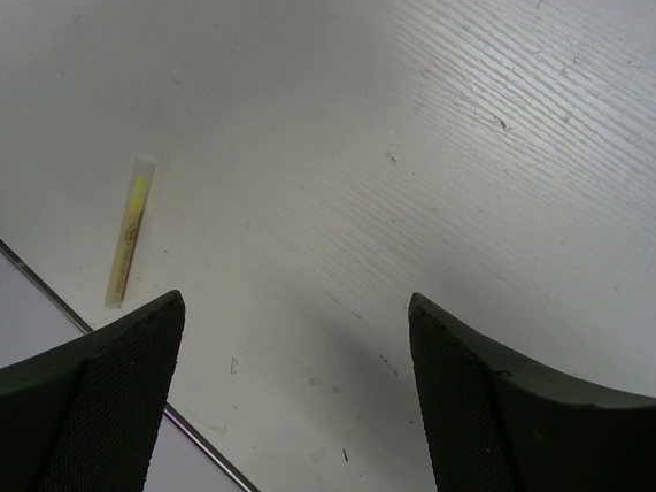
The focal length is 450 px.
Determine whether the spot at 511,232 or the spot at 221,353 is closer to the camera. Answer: the spot at 511,232
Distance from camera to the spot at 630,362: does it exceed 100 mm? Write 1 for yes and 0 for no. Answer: 1
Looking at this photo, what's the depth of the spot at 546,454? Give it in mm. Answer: roughly 62 mm
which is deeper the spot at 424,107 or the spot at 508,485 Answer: the spot at 424,107
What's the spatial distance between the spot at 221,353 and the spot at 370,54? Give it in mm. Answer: roughly 222 mm
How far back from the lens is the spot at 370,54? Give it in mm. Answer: roughly 263 mm
